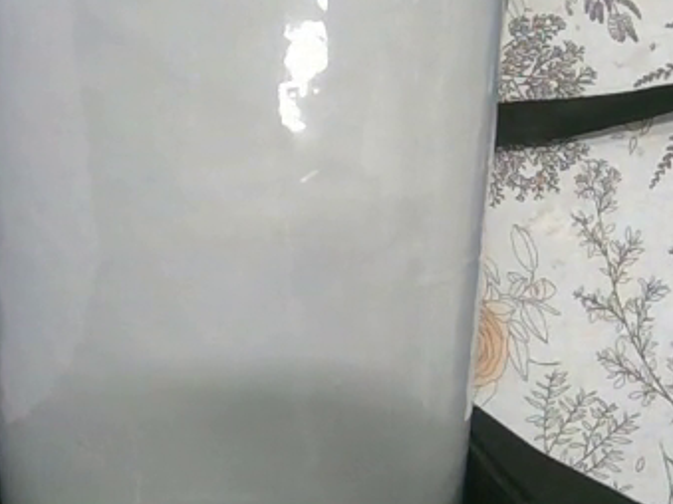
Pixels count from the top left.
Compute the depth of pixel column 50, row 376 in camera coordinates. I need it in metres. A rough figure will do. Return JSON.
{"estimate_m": 0.09}
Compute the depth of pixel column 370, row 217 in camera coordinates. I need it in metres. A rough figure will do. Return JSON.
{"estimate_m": 0.08}
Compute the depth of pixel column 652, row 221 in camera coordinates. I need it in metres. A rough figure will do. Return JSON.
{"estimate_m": 0.36}
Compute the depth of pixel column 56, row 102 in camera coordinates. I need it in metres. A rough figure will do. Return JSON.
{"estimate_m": 0.08}
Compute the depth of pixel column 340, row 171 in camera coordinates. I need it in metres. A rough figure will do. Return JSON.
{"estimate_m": 0.08}
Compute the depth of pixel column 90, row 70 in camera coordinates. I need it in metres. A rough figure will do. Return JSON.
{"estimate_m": 0.08}
